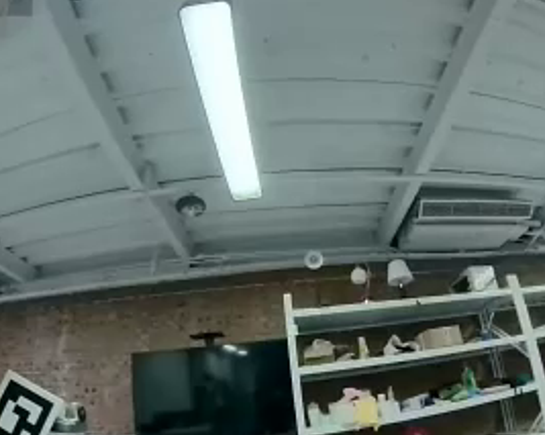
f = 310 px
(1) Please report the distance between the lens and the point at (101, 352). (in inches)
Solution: 107.0 in
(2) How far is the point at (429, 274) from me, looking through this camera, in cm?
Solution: 288.3 cm
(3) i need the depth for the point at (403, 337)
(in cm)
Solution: 248.5 cm
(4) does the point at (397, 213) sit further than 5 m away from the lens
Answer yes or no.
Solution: No
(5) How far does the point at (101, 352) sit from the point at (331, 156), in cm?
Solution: 273.5 cm
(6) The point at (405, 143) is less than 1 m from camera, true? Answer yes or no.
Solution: No
